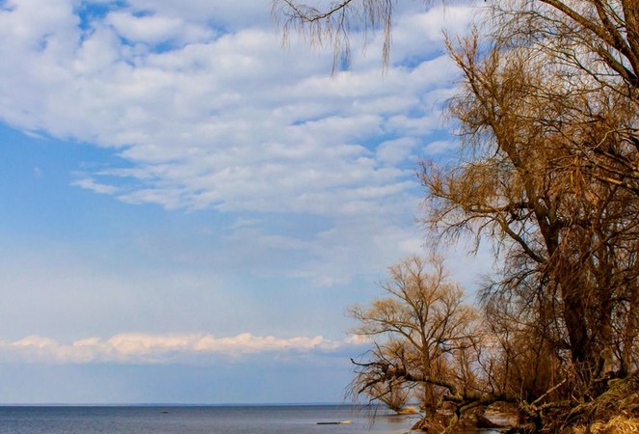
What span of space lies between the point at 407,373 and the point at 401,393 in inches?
282

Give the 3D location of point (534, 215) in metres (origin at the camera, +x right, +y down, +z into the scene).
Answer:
(3.94, -0.03, 14.12)

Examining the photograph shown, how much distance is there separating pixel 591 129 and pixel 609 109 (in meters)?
1.89

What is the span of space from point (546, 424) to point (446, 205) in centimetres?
625

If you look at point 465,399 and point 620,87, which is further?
point 465,399

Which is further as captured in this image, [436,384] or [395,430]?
[395,430]

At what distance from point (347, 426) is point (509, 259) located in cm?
6289

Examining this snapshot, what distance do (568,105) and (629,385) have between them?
11.7 ft

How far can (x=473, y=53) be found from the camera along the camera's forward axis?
561 inches

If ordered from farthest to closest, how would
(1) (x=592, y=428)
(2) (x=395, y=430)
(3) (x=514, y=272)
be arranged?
(2) (x=395, y=430) → (3) (x=514, y=272) → (1) (x=592, y=428)

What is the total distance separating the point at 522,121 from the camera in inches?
418

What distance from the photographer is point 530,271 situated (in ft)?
44.8

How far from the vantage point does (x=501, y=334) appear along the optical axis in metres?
16.4

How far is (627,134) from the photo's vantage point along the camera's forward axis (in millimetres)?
8678

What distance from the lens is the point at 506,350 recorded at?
13.4 meters

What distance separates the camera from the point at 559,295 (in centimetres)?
1353

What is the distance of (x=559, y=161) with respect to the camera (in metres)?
8.57

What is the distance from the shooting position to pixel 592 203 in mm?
9732

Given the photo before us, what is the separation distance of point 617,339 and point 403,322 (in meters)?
29.8

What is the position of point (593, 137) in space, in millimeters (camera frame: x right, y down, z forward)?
(3225, -938, 9050)

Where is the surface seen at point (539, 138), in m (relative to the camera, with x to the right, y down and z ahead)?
(2.76, -0.99, 9.69)

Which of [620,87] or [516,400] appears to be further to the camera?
[516,400]

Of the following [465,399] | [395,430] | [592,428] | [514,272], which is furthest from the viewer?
[395,430]
